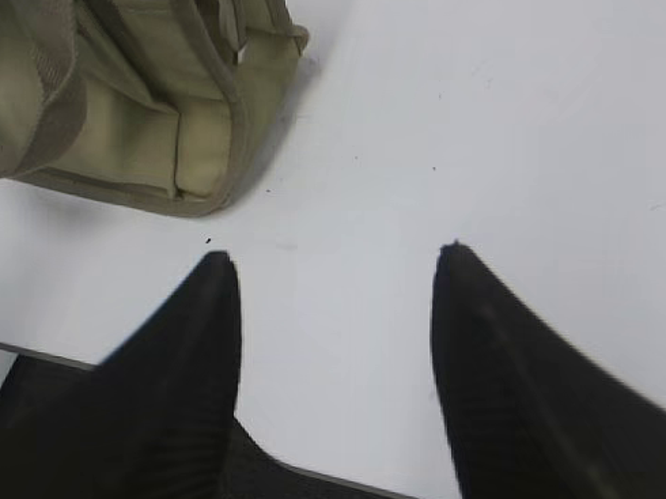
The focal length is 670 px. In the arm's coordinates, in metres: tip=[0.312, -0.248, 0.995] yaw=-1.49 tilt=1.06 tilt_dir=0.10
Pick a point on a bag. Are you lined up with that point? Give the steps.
Bag: at (98, 40)
Going straight down, the gripper lands: below the picture
Error right in the picture ≈ -0.109 m
Error up in the picture ≈ 0.178 m
Picture right, in the arm's axes = (cos(yaw), sin(yaw)) = (cos(-1.49), sin(-1.49)) = (0.081, -0.997)
Picture up, in the arm's axes = (-sin(yaw), cos(yaw)) = (0.997, 0.081)
Move = error right · picture right + error up · picture up = -0.109 · (0.081, -0.997) + 0.178 · (0.997, 0.081) = (0.169, 0.123) m
Target = tip + move = (0.312, -0.248) + (0.169, 0.123) = (0.481, -0.125) m
Distance to move = √(0.169² + 0.123²) = 0.209 m
Lined up (within 0.02 m)? 0.209 ≥ 0.02, so no
